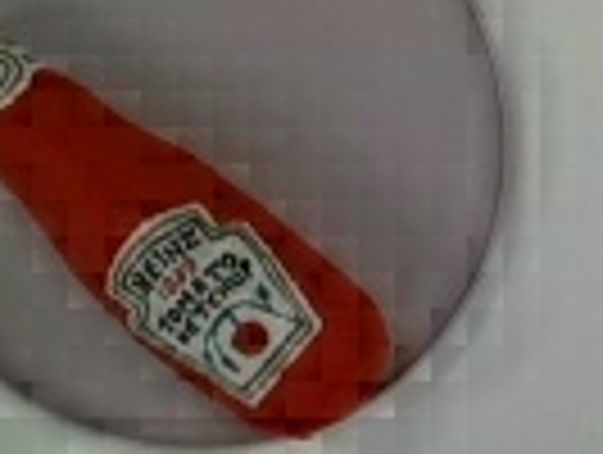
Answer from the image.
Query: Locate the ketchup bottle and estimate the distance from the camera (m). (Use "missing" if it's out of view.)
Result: (160, 261), 0.526 m
